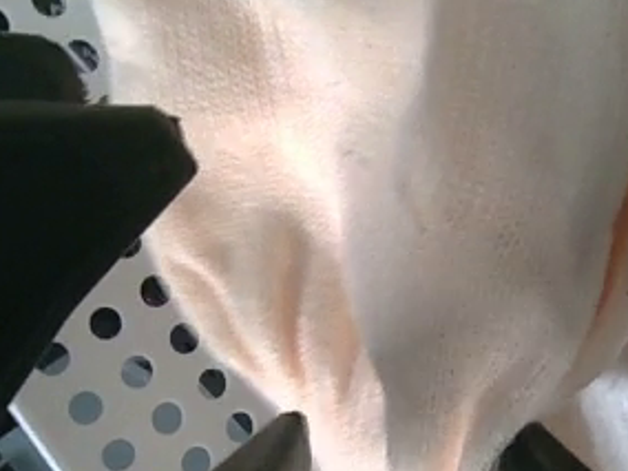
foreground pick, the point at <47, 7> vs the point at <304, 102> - The point at <304, 102>
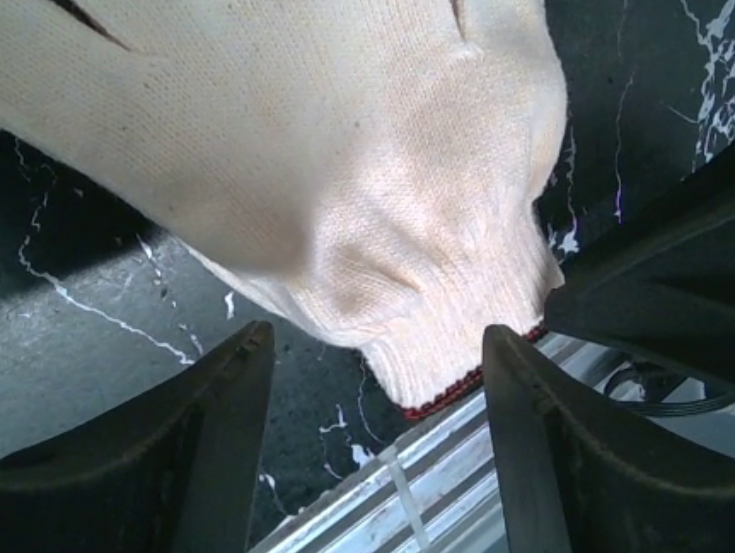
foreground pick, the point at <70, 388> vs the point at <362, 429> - The point at <70, 388>
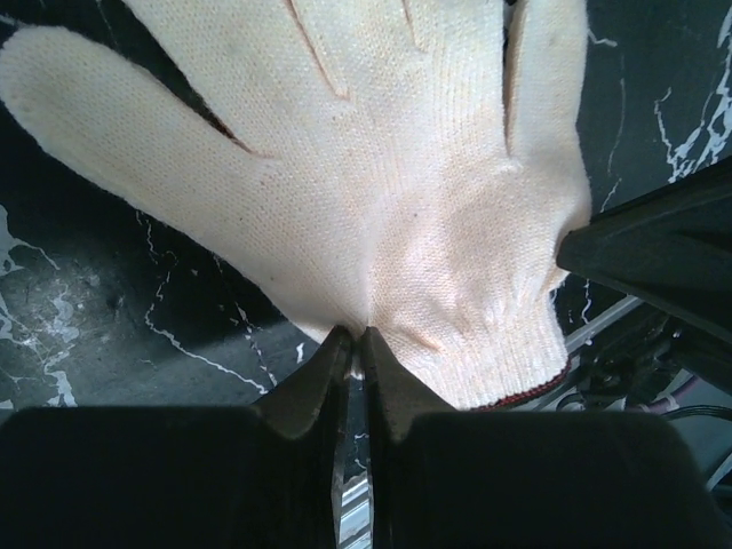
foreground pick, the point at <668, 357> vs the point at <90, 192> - The point at <90, 192>
